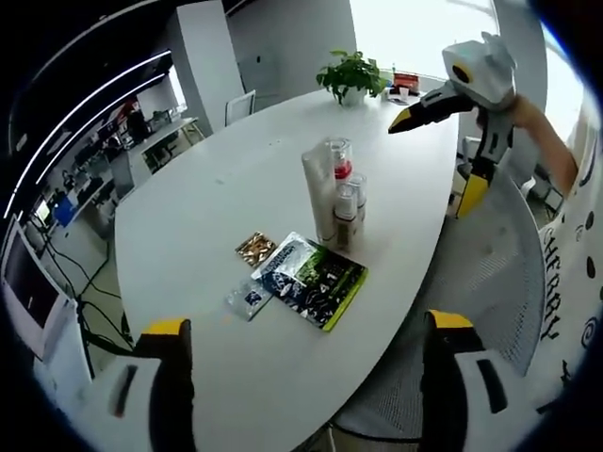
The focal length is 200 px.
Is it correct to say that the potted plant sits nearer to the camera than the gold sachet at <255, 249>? no
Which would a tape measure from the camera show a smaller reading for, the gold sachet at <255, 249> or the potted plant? the gold sachet
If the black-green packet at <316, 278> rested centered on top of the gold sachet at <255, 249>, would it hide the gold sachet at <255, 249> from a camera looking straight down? yes
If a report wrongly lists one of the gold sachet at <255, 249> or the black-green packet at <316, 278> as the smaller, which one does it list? the black-green packet
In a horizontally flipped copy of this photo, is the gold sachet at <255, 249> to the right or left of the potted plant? right
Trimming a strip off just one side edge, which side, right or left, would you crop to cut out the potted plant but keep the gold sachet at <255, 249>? right
